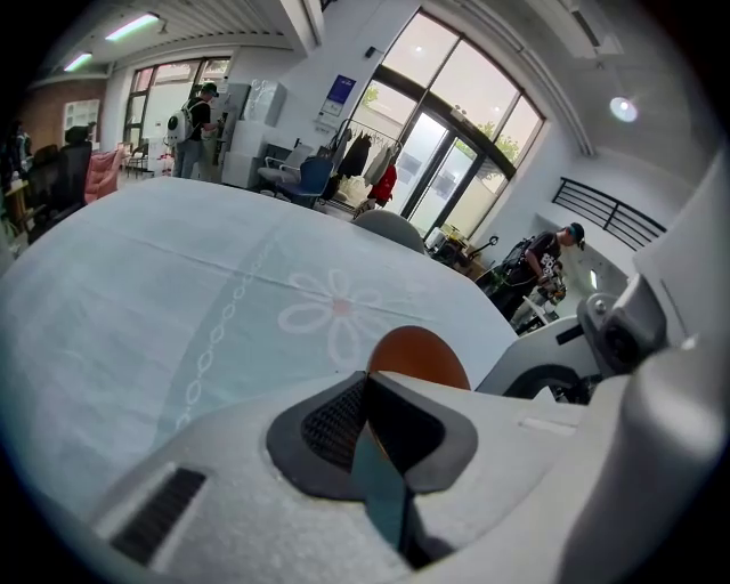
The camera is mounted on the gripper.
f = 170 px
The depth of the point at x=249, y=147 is 1.76 m.
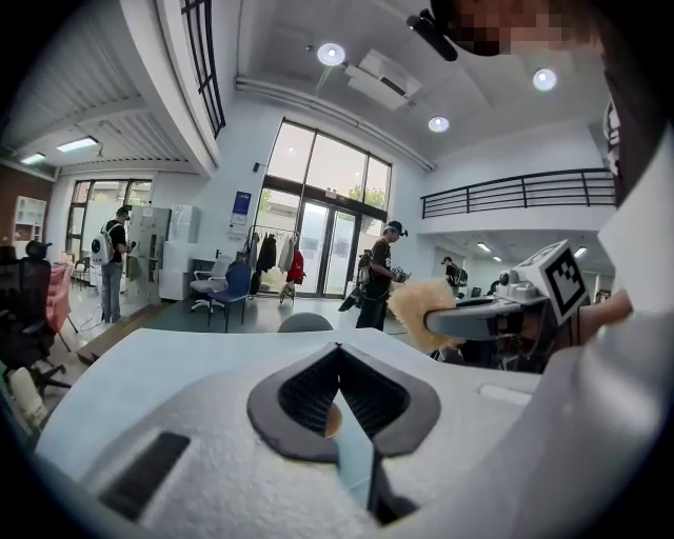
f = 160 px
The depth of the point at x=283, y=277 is 3.56 m.
